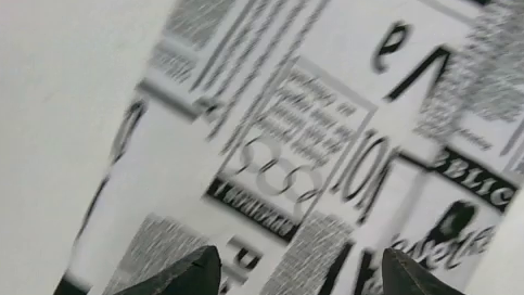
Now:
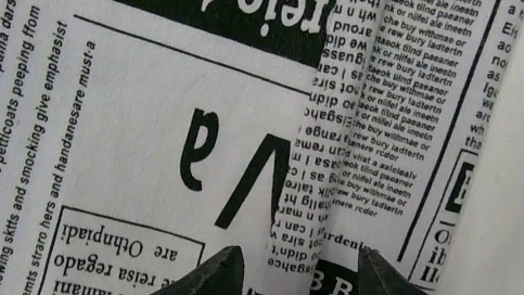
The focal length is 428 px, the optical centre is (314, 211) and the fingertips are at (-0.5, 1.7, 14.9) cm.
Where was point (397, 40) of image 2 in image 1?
out of view
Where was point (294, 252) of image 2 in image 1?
[433, 126]
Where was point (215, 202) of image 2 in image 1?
[390, 81]
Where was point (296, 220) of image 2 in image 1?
[439, 107]
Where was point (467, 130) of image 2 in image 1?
out of view
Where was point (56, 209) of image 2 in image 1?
[292, 57]
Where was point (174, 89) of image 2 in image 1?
[388, 5]
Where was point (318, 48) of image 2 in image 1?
out of view
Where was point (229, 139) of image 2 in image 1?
[413, 43]
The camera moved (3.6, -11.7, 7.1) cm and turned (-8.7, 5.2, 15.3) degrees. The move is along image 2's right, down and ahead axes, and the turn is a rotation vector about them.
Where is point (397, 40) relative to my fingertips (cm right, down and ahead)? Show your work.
Same point in image 1: out of view, so can't triangulate
Depth by eye ≈ 16.2 cm
Right of the camera = (x - centre x) * depth / focal length = (397 - 314) * 16.2 / 428 = 3.1 cm
Down from the camera = (y - centre y) * depth / focal length = (40 - 211) * 16.2 / 428 = -6.5 cm
Offset = (right, down, depth) - fingertips = (3.1, -6.5, 16.2) - (-0.5, 1.7, 14.9) = (3.6, -8.2, 1.3) cm
Would closing now pinch that exact spot? no
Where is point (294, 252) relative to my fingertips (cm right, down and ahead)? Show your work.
Same point in image 1: (433, 126)
Lens distortion: small
Corrected for the turn = (433, 126) rotated by (8.7, -5.2, -15.3) degrees = (361, 34)
Disparity in y = 34 - 252 = -218 px
Pixels from centre = 34 - 211 = -177 px
Depth = (focal length * move down - pixels from centre * move ahead) / disparity = (428 * (-11.7) - (-177) * 7.1) / (-218) = (-5007.6 - (-1256.7)) / (-218) = -3750.9 / (-218) = 17.2 cm
Right of the camera = (x - centre x) * depth / focal length = (294 - 314) * 17.2 / 428 = -0.8 cm
Down from the camera = (y - centre y) * depth / focal length = (252 - 211) * 17.2 / 428 = 1.6 cm
Offset = (right, down, depth) - fingertips = (-0.8, 1.6, 17.2) - (-0.5, 1.7, 14.9) = (-0.3, -0.1, 2.3) cm
Would closing now pinch that exact spot? maybe
